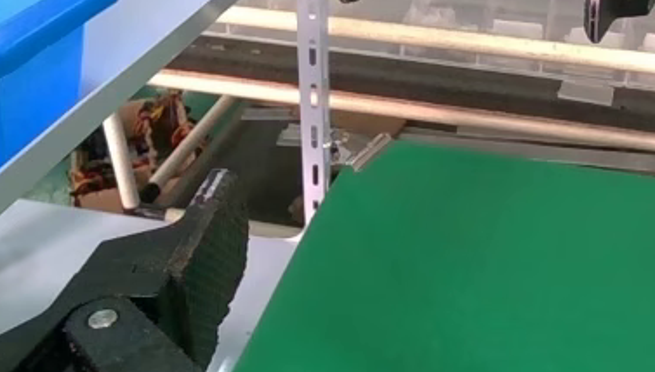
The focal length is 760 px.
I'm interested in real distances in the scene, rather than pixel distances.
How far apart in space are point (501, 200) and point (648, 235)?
0.151 meters

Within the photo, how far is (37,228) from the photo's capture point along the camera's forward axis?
0.944 m

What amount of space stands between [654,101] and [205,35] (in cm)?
65.3

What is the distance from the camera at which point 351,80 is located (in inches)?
41.95

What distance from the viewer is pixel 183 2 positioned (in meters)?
0.454

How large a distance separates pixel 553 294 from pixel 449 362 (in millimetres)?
124

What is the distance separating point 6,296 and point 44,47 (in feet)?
1.954

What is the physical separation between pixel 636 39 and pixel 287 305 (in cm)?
66.6

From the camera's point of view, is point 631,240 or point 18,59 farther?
point 631,240

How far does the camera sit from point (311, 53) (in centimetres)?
70.2

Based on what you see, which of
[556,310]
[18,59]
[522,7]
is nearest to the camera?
[18,59]

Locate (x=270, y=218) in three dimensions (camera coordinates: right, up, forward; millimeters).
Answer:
(-100, -60, 1466)

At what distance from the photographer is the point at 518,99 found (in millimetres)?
1001

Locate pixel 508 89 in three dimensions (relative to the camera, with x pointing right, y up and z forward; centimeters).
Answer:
(25.1, 13.3, 101.7)

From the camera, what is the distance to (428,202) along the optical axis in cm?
76.1

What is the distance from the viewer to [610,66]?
92.8 centimetres

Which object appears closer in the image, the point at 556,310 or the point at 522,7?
the point at 556,310

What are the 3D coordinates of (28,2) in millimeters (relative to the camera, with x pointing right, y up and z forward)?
(-136, 86, 374)

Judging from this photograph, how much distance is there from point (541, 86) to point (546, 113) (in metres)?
0.053

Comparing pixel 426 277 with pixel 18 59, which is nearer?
pixel 18 59

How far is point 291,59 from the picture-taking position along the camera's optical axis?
1.104 m

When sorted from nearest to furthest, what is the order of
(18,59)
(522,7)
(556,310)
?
(18,59), (556,310), (522,7)

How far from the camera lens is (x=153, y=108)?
6.872ft
